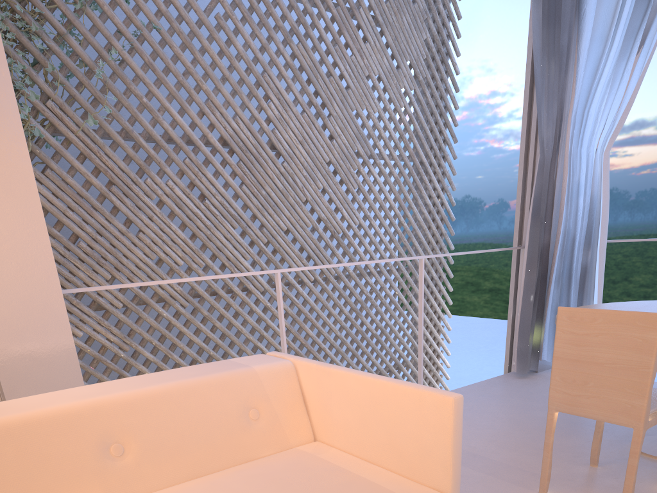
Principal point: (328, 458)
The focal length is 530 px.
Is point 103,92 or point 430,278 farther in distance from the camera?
point 430,278

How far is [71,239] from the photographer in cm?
251

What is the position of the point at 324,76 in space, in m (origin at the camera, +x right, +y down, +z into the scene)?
(-0.03, -2.30, 3.18)

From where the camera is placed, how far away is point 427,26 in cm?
378

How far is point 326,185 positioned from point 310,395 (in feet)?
9.51

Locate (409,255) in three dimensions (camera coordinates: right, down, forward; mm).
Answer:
(638, -1608, 4183)

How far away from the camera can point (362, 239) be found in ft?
12.2

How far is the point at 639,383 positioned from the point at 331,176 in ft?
9.90

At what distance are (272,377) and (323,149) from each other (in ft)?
9.67

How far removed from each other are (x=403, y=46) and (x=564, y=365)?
3.59m

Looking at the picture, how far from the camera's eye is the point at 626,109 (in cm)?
169

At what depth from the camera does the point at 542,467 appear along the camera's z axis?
1.17m

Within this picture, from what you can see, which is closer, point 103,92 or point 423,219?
point 103,92

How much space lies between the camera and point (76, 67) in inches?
90.9

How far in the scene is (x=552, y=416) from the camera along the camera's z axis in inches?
43.8

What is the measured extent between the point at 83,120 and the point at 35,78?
0.24 meters

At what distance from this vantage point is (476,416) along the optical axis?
5.58ft

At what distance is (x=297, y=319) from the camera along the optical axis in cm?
349

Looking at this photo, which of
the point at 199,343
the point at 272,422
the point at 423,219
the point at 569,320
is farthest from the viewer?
the point at 423,219

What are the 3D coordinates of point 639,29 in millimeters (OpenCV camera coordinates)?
(946, -1304, 1603)

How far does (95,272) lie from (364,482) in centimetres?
238

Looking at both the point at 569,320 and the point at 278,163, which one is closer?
the point at 569,320

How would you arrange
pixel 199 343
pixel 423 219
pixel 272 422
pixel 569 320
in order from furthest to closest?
pixel 423 219 > pixel 199 343 > pixel 569 320 > pixel 272 422
